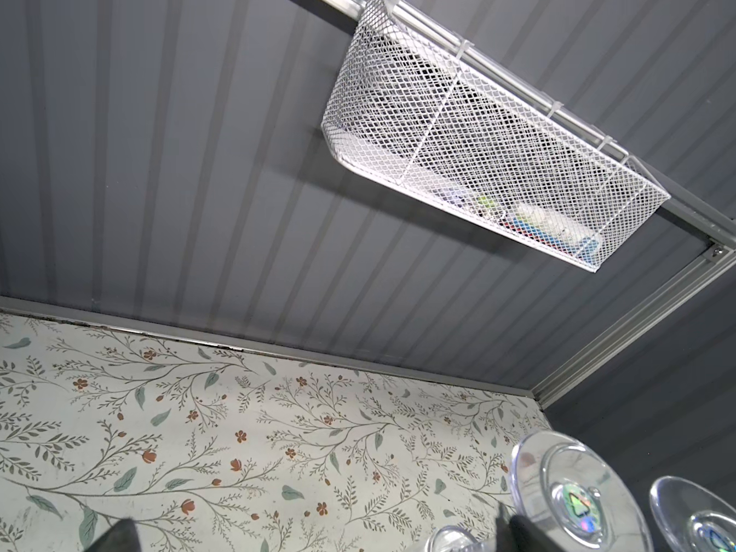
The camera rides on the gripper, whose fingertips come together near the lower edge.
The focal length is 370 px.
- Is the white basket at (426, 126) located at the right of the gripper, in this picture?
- Yes.
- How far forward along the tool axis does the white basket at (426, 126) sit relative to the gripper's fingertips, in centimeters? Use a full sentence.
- The remaining forward travel before the fingers are even with the white basket at (426, 126) is 30.2cm.
